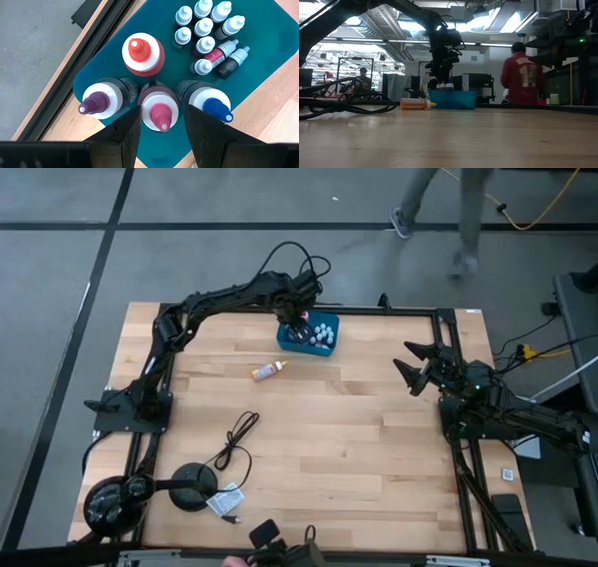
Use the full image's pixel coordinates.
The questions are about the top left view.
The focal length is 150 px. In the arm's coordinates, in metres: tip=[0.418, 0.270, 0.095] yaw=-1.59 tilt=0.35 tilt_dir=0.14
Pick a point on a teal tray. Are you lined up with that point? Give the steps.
Teal tray: pixel (275, 51)
Going straight down, the gripper lands at: (164, 112)
Error right in the picture ≈ 0.109 m
Error up in the picture ≈ 0.051 m
Picture right, in the arm's axes = (cos(yaw), sin(yaw)) = (cos(-1.59), sin(-1.59)) = (-0.019, -1.000)
Picture up, in the arm's axes = (-sin(yaw), cos(yaw)) = (1.000, -0.019)
Move = error right × picture right + error up × picture up = 0.109 × (-0.019, -1.000) + 0.051 × (1.000, -0.019) = (0.049, -0.110) m
New position = tip + move = (0.418, 0.270) + (0.049, -0.110) = (0.467, 0.160) m
Length of the move = √(0.049² + (-0.110)²) = 0.120 m
Lined up (within 0.02 m)? 0.120 ≥ 0.02, so no
